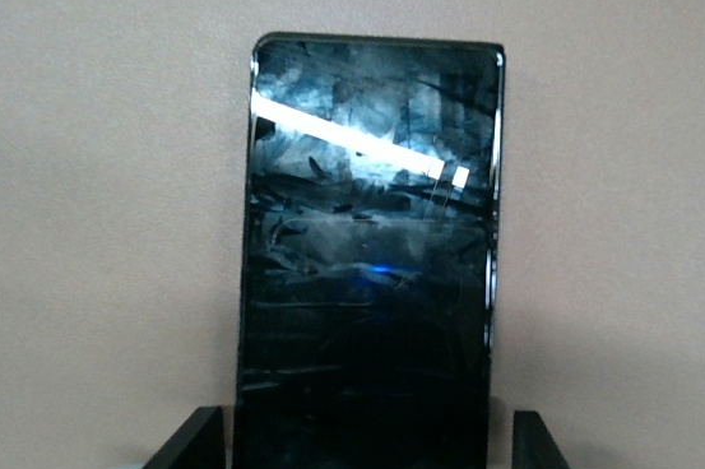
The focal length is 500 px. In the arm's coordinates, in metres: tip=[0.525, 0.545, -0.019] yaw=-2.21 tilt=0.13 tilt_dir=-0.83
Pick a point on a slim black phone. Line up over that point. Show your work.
Slim black phone: pixel (372, 212)
Where the gripper would land: (373, 422)
Gap right in the image ≈ 0.002 m
Gap up in the image ≈ 0.068 m
Image right, in the arm's axes = (cos(yaw), sin(yaw)) = (cos(-2.21), sin(-2.21)) = (-0.597, -0.803)
Image up, in the arm's axes = (-sin(yaw), cos(yaw)) = (0.803, -0.597)
Move = gap right × image right + gap up × image up = 0.002 × (-0.597, -0.803) + 0.068 × (0.803, -0.597) = (0.053, -0.042) m
Target = tip + move = (0.525, 0.545) + (0.053, -0.042) = (0.578, 0.503) m
Length of the move = √(0.053² + (-0.042)²) = 0.068 m
Lined up to begin with (within 0.02 m)? 0.068 ≥ 0.02, so no
